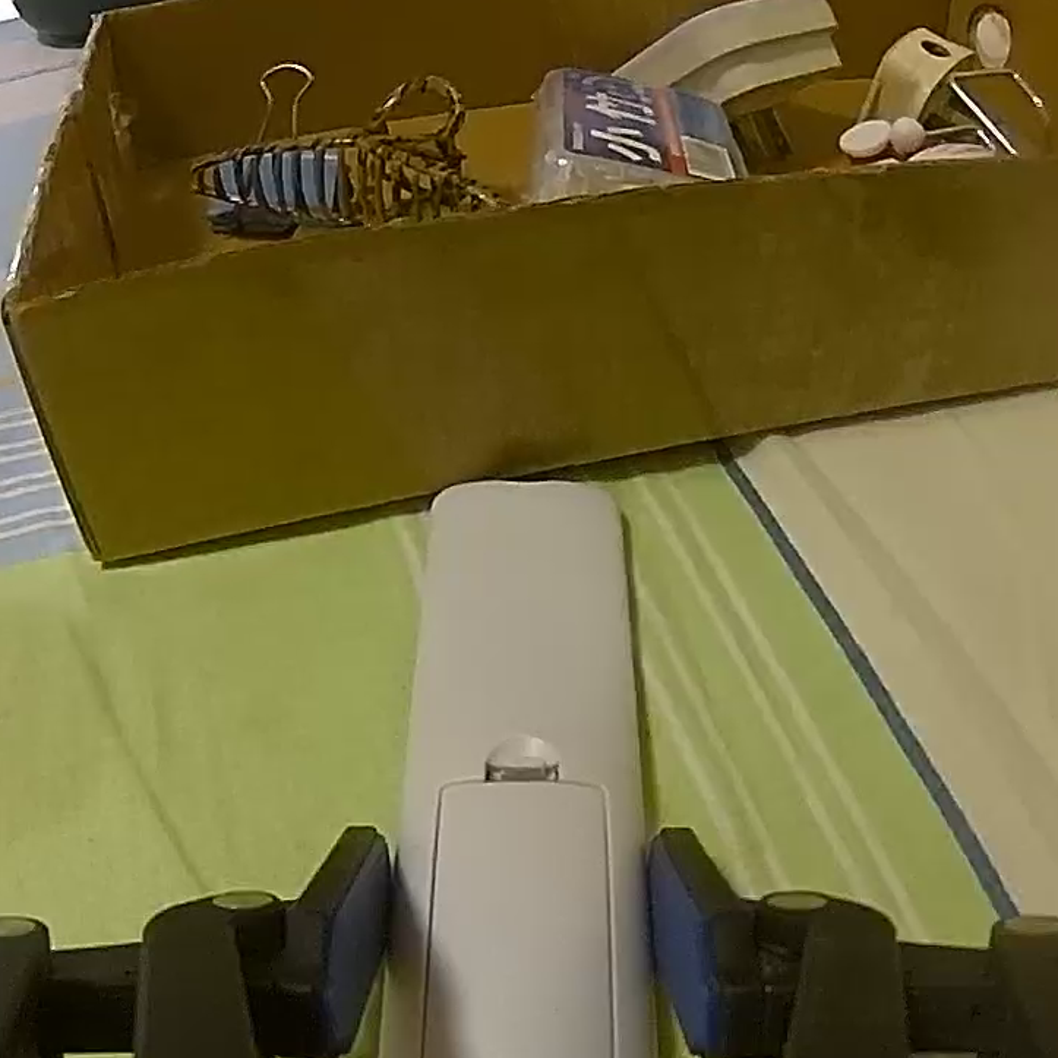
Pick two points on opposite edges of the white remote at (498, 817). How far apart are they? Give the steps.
True size ≈ 3.5 cm
Opposite edges: (403, 817), (641, 817)
Apparent size = 641 - 403 = 238 px
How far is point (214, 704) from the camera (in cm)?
19.6
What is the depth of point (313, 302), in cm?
18.9
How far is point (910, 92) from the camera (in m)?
0.297
